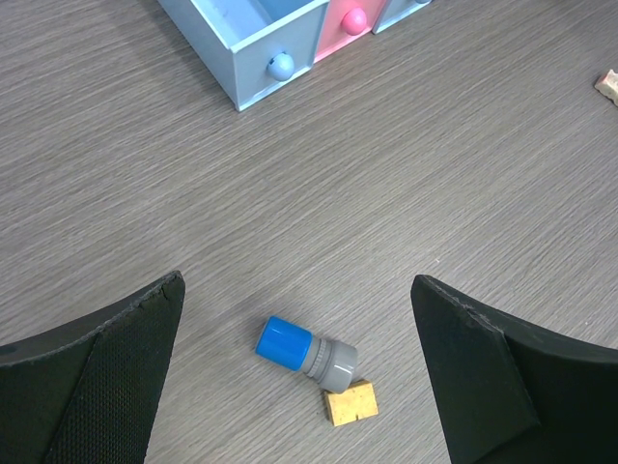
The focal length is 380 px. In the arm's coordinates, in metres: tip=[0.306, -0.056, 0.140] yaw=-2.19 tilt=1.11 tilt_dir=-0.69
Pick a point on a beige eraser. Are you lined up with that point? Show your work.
Beige eraser: pixel (354, 405)
Where the gripper would land if lowered straight down: (275, 299)
Offset right in the picture ≈ 0.055 m
Offset up in the picture ≈ -0.071 m
Picture right, in the arm's axes = (cos(yaw), sin(yaw)) = (cos(-2.19), sin(-2.19)) = (-0.580, -0.814)
Picture up, in the arm's axes = (-sin(yaw), cos(yaw)) = (0.814, -0.580)
Move = offset right × picture right + offset up × picture up = 0.055 × (-0.580, -0.814) + (-0.071) × (0.814, -0.580) = (-0.090, -0.004) m
Target = tip + move = (0.306, -0.056) + (-0.090, -0.004) = (0.216, -0.060) m
Length of the move = √((-0.090)² + (-0.004)²) = 0.090 m
Lined up (within 0.02 m)? 0.090 ≥ 0.02, so no
